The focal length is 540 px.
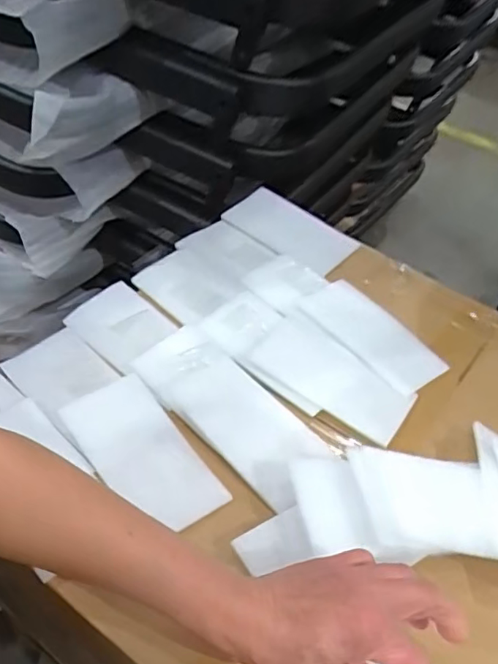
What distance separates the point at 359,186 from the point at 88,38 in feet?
2.641

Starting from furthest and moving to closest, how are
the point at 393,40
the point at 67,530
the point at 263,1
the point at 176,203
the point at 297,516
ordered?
1. the point at 393,40
2. the point at 176,203
3. the point at 263,1
4. the point at 297,516
5. the point at 67,530

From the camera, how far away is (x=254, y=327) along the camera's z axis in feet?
1.782

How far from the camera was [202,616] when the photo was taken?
0.851 ft

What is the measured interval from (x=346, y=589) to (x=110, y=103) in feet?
2.049

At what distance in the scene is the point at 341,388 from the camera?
522 millimetres

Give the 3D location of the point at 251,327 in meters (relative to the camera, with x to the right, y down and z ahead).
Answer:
(-0.002, 0.002, 0.540)

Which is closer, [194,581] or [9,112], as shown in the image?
[194,581]

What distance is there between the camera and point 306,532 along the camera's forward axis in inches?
15.12

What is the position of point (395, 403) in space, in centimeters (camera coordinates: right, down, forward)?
(12.9, 7.2, 52.1)

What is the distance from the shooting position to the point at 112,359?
1.586 feet

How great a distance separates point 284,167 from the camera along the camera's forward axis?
80.2 cm

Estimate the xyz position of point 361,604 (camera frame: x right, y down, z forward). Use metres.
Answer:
(0.058, 0.142, 0.270)

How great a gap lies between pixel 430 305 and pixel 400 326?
79 mm

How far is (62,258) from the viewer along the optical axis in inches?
31.61

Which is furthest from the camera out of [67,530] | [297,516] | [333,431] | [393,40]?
[393,40]

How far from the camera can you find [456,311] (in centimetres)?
66.1

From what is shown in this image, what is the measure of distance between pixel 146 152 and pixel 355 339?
0.404 meters

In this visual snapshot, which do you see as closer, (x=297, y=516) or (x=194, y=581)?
(x=194, y=581)

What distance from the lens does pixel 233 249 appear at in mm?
643

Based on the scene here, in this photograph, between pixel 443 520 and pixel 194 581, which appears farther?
pixel 443 520

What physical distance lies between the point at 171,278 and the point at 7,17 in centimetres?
31.4

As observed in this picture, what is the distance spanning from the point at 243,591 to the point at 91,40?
0.637 meters
